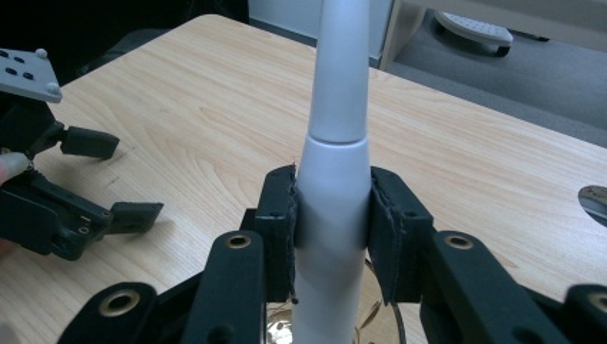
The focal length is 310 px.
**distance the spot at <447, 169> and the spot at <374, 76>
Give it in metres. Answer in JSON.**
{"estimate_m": 0.16}

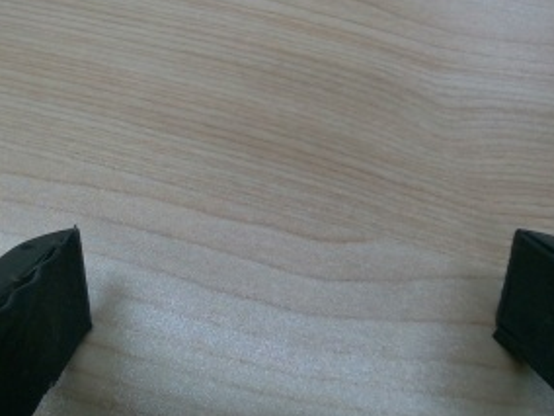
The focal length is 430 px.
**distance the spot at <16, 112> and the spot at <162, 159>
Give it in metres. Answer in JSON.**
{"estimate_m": 0.05}

